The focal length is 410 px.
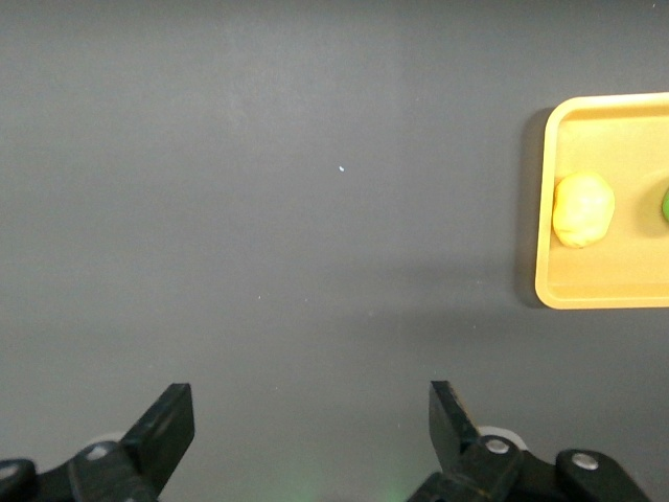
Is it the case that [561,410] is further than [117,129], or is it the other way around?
[561,410]

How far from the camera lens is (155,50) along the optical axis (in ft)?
1.682

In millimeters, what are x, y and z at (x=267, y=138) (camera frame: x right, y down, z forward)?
(-92, -153, 529)

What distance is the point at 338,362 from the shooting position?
594 mm

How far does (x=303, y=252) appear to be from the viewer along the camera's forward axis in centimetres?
56.0

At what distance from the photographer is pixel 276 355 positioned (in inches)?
23.52

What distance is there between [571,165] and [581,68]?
0.116 m

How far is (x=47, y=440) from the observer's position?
25.82 inches

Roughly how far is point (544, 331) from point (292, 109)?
0.458 m

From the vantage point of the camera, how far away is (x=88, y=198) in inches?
22.09

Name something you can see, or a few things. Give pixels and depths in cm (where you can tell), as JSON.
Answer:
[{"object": "apple", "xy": [665, 204]}, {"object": "tray", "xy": [586, 292], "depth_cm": 53.7}, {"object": "potato", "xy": [581, 208], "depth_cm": 47.4}]

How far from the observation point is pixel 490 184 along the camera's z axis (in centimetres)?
52.6

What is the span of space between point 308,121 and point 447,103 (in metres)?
0.177

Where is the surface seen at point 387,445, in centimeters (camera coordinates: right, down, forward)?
(7.6, 29.1, 62.0)

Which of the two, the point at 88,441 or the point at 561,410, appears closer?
the point at 561,410

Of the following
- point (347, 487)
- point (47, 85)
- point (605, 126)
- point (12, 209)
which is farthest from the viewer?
point (347, 487)

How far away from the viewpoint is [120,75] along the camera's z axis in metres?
0.522

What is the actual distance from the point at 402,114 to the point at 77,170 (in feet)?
1.466
